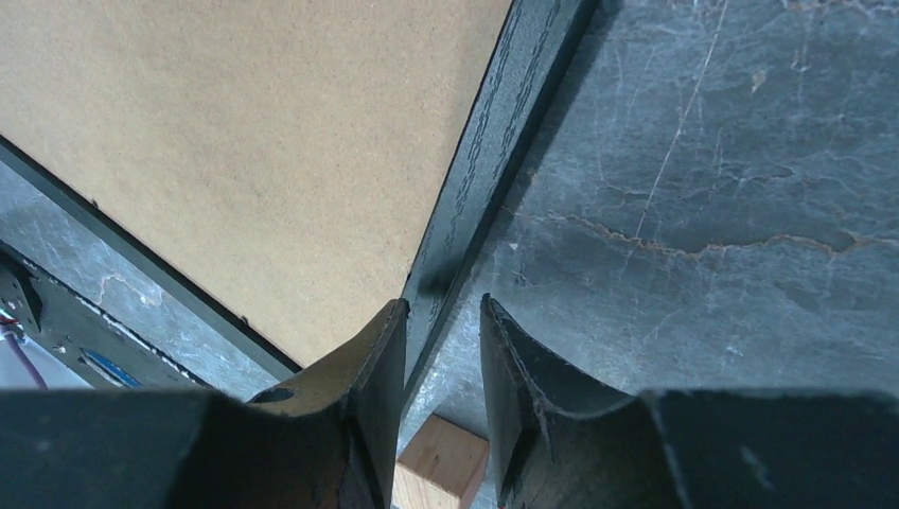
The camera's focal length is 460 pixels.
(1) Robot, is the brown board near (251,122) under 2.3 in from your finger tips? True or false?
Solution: False
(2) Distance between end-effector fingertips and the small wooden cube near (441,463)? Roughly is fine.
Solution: 3 in
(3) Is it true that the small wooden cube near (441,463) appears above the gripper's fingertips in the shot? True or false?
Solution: False
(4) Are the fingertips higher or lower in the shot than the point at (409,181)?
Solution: Lower
